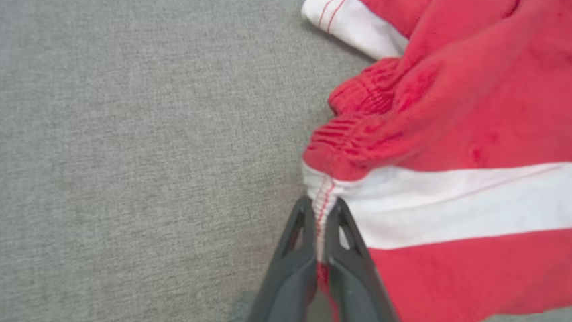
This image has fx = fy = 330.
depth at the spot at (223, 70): 17.0 centimeters
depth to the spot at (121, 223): 13.9 centimeters
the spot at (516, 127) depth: 12.7 centimeters
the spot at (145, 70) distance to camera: 16.8 centimeters
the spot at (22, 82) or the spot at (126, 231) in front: the spot at (126, 231)
